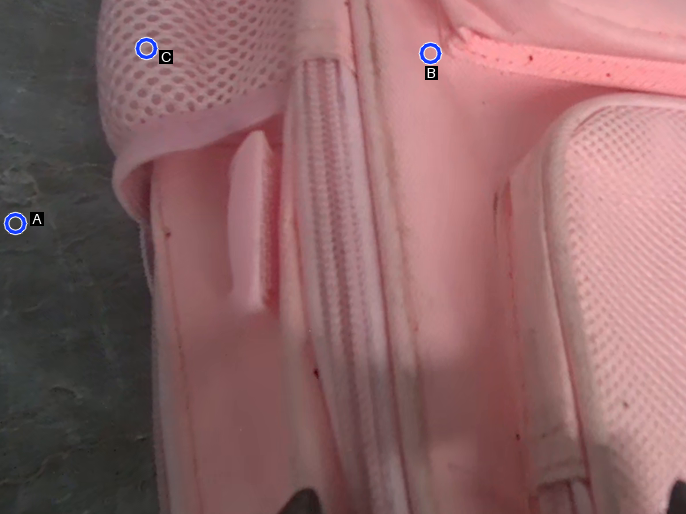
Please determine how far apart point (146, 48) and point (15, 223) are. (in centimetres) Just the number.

6.4

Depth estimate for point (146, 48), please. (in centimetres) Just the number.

14.8

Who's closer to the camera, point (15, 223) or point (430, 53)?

point (430, 53)

